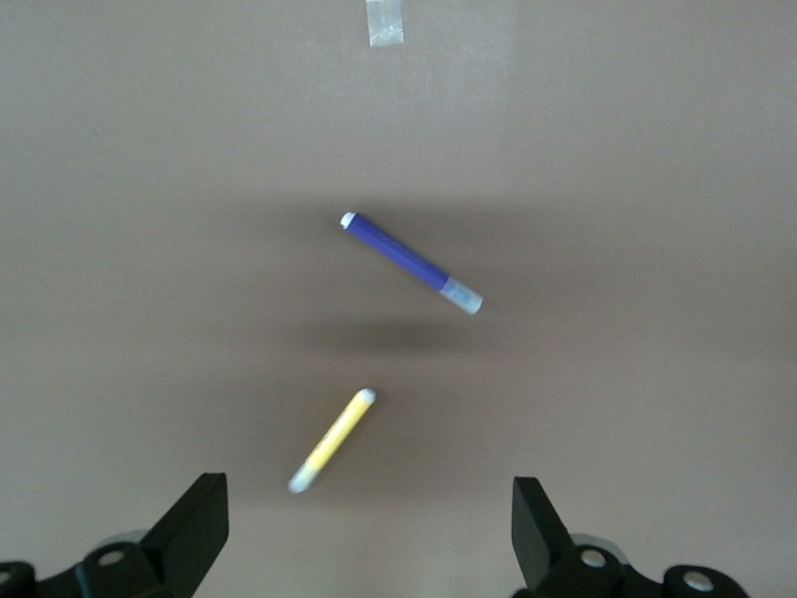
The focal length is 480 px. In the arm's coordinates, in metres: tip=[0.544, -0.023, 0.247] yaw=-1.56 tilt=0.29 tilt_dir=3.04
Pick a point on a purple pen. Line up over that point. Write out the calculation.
Purple pen: at (355, 223)
Going straight down, the gripper lands at: (398, 266)
Gap right in the picture ≈ -0.033 m
Gap up in the picture ≈ 0.036 m
Picture right, in the arm's axes = (cos(yaw), sin(yaw)) = (cos(-1.56), sin(-1.56)) = (0.011, -1.000)
Picture up, in the arm's axes = (-sin(yaw), cos(yaw)) = (1.000, 0.011)
Move = gap right · picture right + gap up · picture up = -0.033 · (0.011, -1.000) + 0.036 · (1.000, 0.011) = (0.036, 0.033) m
New position = tip + move = (0.544, -0.023) + (0.036, 0.033) = (0.580, 0.010) m
Length of the move = √(0.036² + 0.033²) = 0.049 m
Lined up to begin with (within 0.02 m)? 0.049 ≥ 0.02, so no
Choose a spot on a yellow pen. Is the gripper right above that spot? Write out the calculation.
Yellow pen: at (361, 401)
Going straight down, the gripper lands at: (398, 266)
Gap right in the picture ≈ -0.036 m
Gap up in the picture ≈ -0.123 m
Picture right, in the arm's axes = (cos(yaw), sin(yaw)) = (cos(-1.56), sin(-1.56)) = (0.011, -1.000)
Picture up, in the arm's axes = (-sin(yaw), cos(yaw)) = (1.000, 0.011)
Move = gap right · picture right + gap up · picture up = -0.036 · (0.011, -1.000) + (-0.123) · (1.000, 0.011) = (-0.123, 0.035) m
New position = tip + move = (0.544, -0.023) + (-0.123, 0.035) = (0.421, 0.012) m
Length of the move = √((-0.123)² + 0.035²) = 0.128 m
Lined up (within 0.02 m)? 0.128 ≥ 0.02, so no
